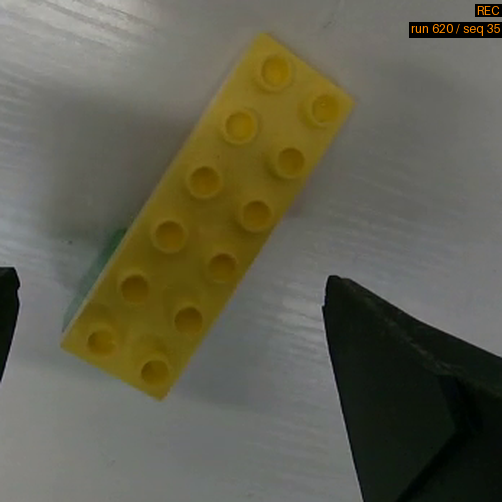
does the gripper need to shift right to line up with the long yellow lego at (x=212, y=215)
yes
